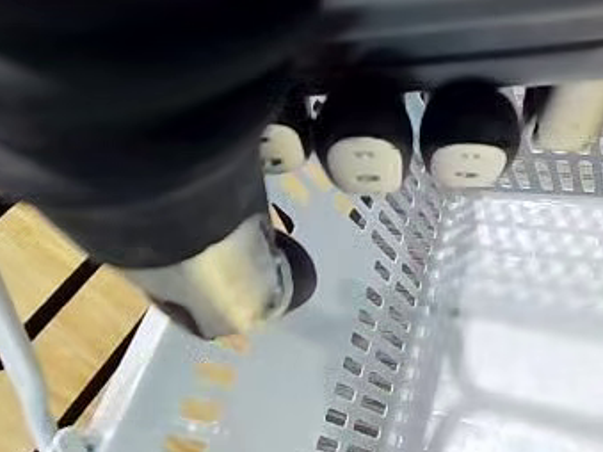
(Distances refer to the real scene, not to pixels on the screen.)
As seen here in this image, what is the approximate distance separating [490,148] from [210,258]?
1.87 inches

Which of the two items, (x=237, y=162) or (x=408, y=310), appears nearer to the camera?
(x=237, y=162)

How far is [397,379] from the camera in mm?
334

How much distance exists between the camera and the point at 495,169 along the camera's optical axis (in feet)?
0.297

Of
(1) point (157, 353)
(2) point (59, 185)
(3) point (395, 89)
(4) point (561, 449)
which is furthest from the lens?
(4) point (561, 449)

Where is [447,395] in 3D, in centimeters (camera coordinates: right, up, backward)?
(8.8, -10.2, -32.4)

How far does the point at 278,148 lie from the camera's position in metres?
0.101

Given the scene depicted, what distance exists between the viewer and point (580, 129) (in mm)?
94

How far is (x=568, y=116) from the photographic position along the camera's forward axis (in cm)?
9.2

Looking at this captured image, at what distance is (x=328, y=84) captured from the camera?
93mm

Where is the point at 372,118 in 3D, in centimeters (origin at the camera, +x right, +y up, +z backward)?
(1.2, 1.8, -8.9)

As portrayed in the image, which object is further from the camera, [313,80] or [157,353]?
[157,353]

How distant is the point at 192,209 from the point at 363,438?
0.266 meters

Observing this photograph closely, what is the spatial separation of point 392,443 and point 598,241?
0.584 feet

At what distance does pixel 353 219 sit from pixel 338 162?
18.8 cm

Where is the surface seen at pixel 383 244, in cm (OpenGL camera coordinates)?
(4.8, -1.1, -31.1)

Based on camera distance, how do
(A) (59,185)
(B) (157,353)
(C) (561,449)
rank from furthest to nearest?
(C) (561,449), (B) (157,353), (A) (59,185)

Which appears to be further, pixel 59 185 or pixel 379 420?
pixel 379 420

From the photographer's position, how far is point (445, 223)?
0.370 metres

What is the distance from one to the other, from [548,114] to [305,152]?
4.6 centimetres

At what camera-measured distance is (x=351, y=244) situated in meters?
0.282

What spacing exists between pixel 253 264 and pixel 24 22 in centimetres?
5.1

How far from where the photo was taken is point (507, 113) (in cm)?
8.5
